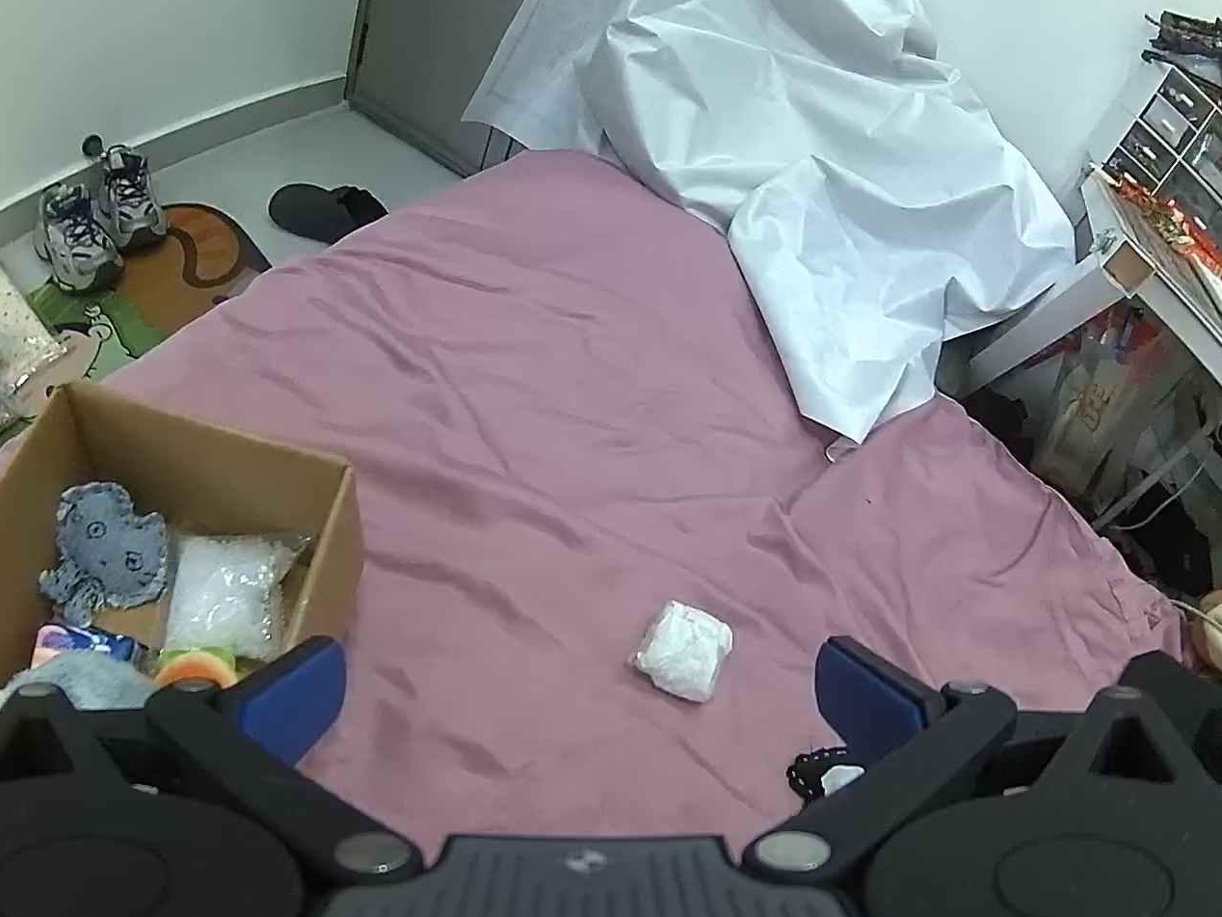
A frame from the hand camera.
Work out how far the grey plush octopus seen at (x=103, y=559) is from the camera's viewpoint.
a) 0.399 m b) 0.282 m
b
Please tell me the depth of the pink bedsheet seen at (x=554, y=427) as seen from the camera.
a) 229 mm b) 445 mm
b
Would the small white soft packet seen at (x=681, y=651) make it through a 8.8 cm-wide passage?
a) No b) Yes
b
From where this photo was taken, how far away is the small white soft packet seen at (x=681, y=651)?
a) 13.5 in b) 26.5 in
a
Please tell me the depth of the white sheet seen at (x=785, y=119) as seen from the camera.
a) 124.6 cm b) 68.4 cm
b
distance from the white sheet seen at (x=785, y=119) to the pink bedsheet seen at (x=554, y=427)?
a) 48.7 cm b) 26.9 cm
a
